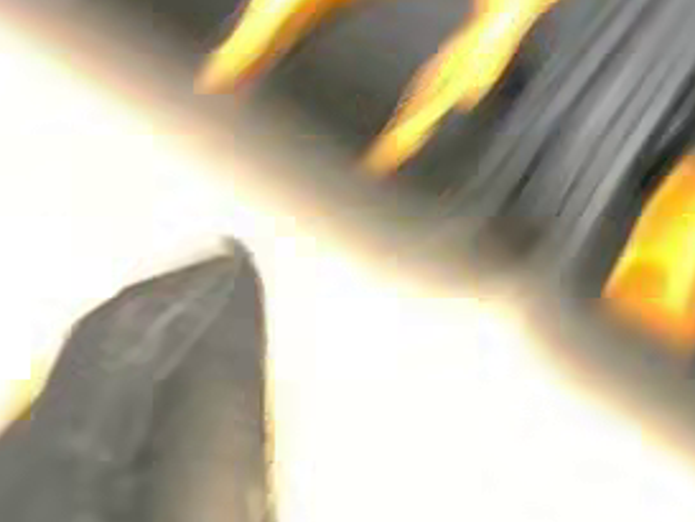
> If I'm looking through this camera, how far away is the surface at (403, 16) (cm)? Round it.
Its depth is about 22 cm.
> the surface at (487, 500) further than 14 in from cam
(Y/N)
N
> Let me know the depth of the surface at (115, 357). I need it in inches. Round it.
Maybe 3 in.
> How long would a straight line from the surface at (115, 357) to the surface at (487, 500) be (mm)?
Roughly 117 mm in a straight line.
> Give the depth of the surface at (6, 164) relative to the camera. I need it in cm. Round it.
Depth: 21 cm.
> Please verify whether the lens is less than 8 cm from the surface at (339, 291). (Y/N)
N
